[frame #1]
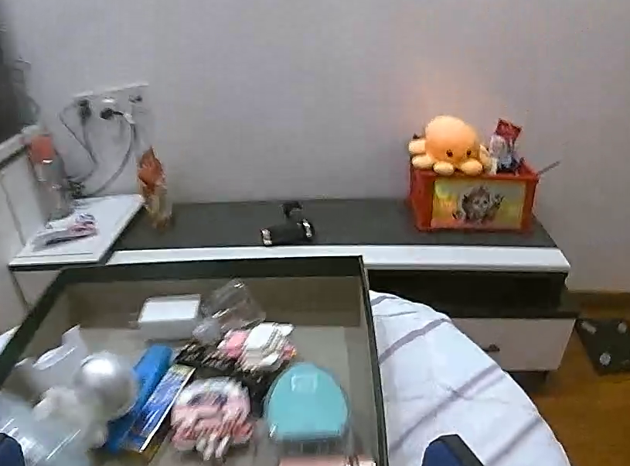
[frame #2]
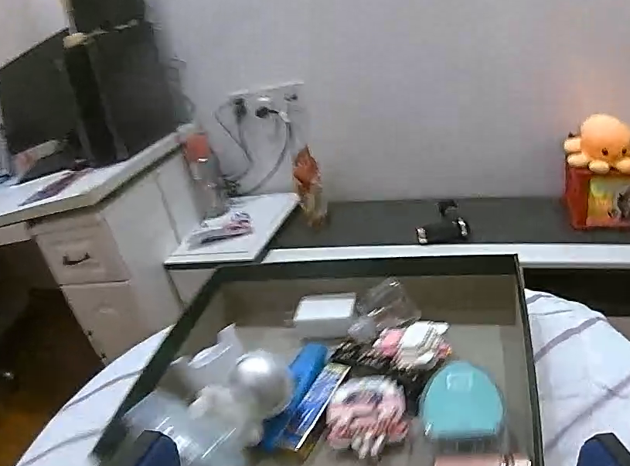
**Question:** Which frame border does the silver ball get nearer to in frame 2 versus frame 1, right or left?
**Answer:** right

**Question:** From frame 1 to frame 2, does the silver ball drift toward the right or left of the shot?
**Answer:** right

